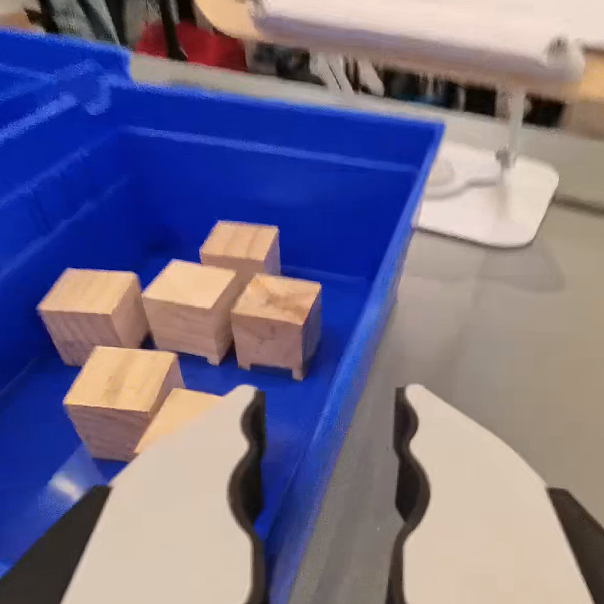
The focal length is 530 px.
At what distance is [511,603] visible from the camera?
6.3 cm

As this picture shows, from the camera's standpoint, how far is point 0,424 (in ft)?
0.89

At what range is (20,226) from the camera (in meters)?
0.31

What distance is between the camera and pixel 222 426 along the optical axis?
0.351ft

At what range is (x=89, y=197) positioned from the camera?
35.6 cm

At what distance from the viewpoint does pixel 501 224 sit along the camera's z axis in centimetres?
44.0

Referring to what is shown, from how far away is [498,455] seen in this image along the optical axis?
95 mm

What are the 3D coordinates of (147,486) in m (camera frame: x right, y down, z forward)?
(-0.027, 0.033, 0.089)

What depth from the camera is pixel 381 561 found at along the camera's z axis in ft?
0.67

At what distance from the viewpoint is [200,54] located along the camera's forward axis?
266.5 centimetres

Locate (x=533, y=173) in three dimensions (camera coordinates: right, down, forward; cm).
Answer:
(21.6, -10.9, 51.9)

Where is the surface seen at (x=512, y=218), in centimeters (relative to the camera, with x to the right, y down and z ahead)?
(17.3, -6.1, 44.9)
